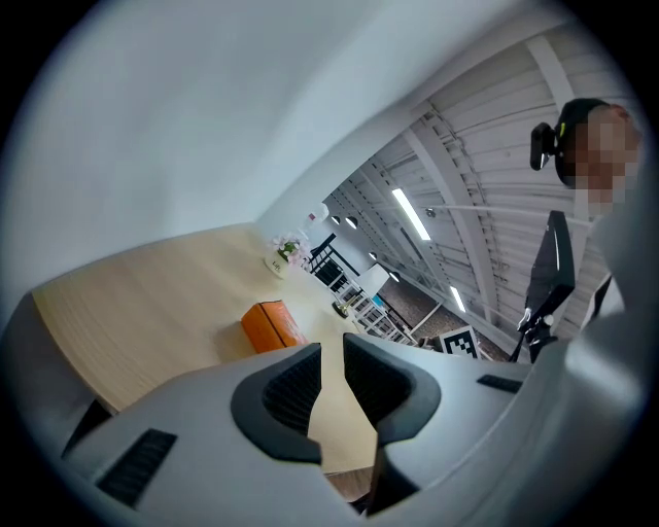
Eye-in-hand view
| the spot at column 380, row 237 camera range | 482.6 cm. |
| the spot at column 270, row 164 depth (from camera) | 49.9 cm. |
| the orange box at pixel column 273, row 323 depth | 29.4 cm. |
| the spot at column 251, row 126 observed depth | 24.8 cm. |
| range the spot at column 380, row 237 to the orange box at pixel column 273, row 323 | 490.4 cm. |
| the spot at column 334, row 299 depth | 109.7 cm. |
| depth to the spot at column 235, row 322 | 29.4 cm. |
